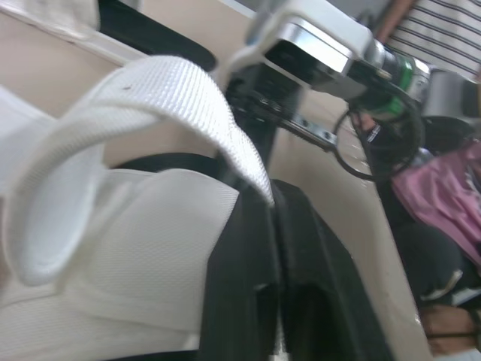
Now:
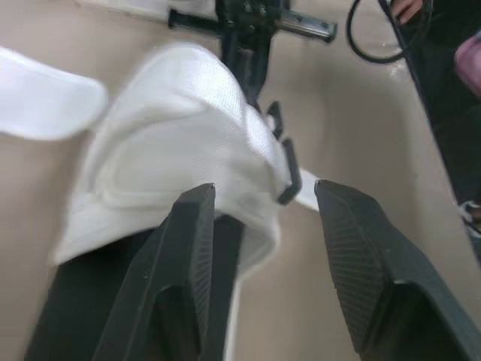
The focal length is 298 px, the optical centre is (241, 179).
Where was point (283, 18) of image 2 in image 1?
[291, 120]
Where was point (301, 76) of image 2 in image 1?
[284, 170]
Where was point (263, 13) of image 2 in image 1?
[275, 111]
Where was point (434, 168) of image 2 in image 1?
[401, 289]
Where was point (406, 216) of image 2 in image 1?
hidden
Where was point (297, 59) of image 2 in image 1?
[282, 153]
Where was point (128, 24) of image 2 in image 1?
hidden
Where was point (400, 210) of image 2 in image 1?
hidden
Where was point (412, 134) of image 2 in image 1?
[381, 248]
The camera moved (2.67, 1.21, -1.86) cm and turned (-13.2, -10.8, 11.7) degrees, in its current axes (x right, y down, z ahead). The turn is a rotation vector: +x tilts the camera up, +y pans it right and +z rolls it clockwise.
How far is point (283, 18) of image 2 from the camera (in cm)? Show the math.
Match in image 1: (291, 120)
Lens distortion: small
Without the rotation = (291, 120) rotated by (13.2, 10.8, -11.7) degrees = (335, 22)
Disparity in x = 335 - 283 = 52 px
Pixels from centre = 335 - 241 = 94 px
Depth = (focal length * move right - pixels from centre * move ahead) / disparity = (298 * 2.67 - 94 * (-1.86)) / 52 = (795.66 - (-174.84)) / 52 = 970.5 / 52 = 18.7 cm
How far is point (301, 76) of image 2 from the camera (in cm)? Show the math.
Match in image 1: (284, 170)
Lens distortion: small
Without the rotation = (284, 170) rotated by (13.2, 10.8, -11.7) degrees = (336, 82)
Disparity in x = 336 - 301 = 35 px
Pixels from centre = 336 - 241 = 95 px
Depth = (focal length * move right - pixels from centre * move ahead) / disparity = (298 * 2.67 - 95 * (-1.86)) / 35 = (795.66 - (-176.7)) / 35 = 972.36 / 35 = 27.8 cm
